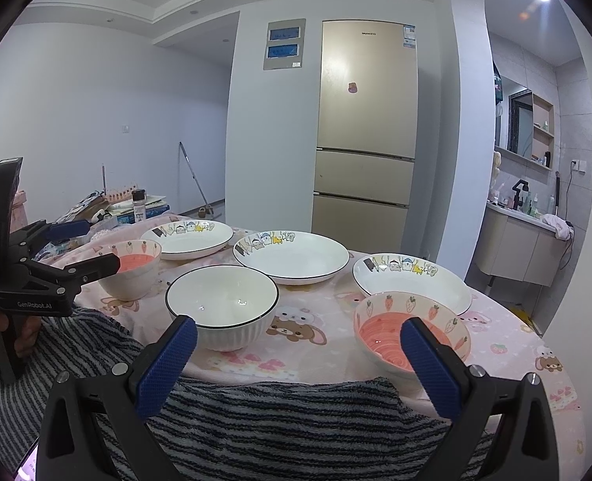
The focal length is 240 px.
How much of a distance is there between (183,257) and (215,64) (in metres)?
3.75

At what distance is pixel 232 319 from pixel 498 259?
157.3 centimetres

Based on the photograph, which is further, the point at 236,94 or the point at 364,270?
the point at 236,94

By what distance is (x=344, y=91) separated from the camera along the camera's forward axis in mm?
1065

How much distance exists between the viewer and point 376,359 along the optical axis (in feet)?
0.53

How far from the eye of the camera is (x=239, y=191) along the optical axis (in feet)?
6.66

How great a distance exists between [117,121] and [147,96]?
490mm

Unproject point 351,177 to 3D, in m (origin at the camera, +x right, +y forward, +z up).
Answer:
(0.289, 1.207, 0.331)

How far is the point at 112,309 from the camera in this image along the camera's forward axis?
257mm

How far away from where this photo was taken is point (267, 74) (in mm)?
1605

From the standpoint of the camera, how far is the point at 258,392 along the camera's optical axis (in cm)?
14.1

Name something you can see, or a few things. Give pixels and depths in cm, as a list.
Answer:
- white bowl (222, 300): 26.9 cm
- strawberry bowl (384, 332): 24.4 cm
- grey striped cloth (278, 429): 11.0 cm

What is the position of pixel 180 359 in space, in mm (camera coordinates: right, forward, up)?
(-48, 83, -49)

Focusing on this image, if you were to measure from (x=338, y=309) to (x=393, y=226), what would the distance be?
3.359 feet

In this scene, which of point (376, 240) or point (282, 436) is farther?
point (376, 240)

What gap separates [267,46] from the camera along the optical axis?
4.948 ft

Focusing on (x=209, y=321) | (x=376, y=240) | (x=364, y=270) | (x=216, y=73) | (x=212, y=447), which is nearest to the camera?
(x=212, y=447)

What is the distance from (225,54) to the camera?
8.467 ft
